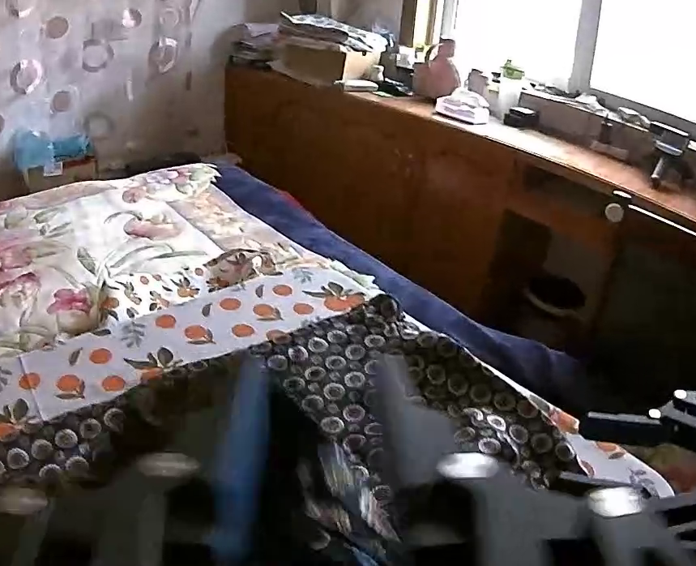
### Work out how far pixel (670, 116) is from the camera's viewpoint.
Approx. 52.3 inches

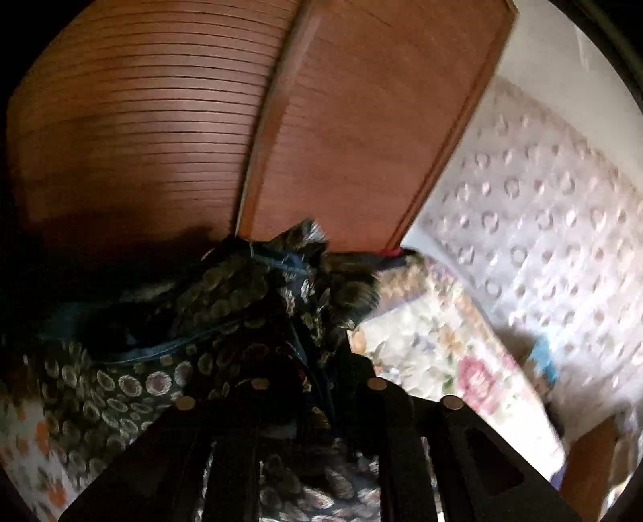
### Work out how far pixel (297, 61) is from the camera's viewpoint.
Approx. 10.7 inches

